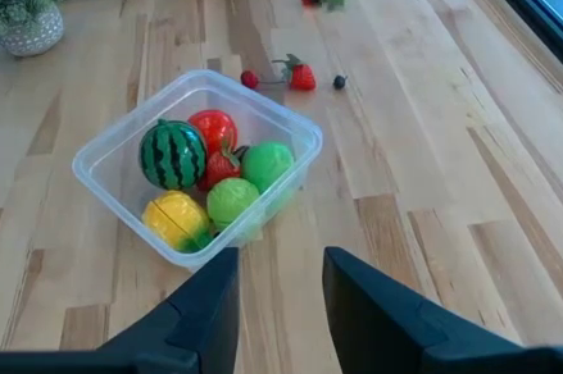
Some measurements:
**Please check if the striped watermelon at pixel (172, 146)'s width goes beyond 3.7 in. (Y/N)**
N

**Estimate how far from the lens the strawberry at pixel (223, 164) is. Report lengths in inches. A rough figure will do.**
15 in

**What distance separates the striped watermelon at pixel (172, 146) from the camera (inches)? A rough figure will do.**
15 in

**Can you tell how far the red tomato at pixel (216, 126) is from the camera (inches)? A rough figure will do.**
16 in

